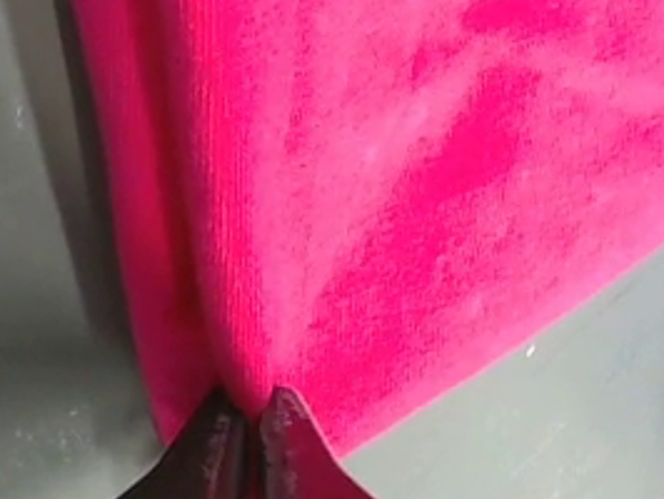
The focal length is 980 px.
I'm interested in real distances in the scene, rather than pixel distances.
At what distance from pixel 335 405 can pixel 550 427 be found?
14.3 cm

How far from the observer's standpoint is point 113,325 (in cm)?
13.4

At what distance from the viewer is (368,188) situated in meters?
0.150

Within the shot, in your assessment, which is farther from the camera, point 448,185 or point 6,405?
point 448,185

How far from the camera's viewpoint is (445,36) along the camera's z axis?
152 millimetres

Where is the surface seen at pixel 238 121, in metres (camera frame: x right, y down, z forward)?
(-0.012, -0.016, 0.124)

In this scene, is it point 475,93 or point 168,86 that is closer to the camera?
point 168,86

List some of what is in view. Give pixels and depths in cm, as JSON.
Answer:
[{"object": "pink t-shirt", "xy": [483, 38], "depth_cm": 15.9}]

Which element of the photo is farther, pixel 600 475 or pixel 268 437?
pixel 600 475

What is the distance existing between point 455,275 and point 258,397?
48 mm

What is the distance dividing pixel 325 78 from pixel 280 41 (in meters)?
0.012

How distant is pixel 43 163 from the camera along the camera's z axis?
11.3 cm

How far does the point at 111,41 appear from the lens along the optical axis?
0.110m

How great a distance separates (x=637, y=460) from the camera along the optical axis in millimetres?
373

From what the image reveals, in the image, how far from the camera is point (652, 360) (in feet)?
1.078

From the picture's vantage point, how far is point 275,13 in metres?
0.124

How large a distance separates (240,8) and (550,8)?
6.9cm

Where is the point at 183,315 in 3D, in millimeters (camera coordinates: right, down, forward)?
(-21, 9, 134)
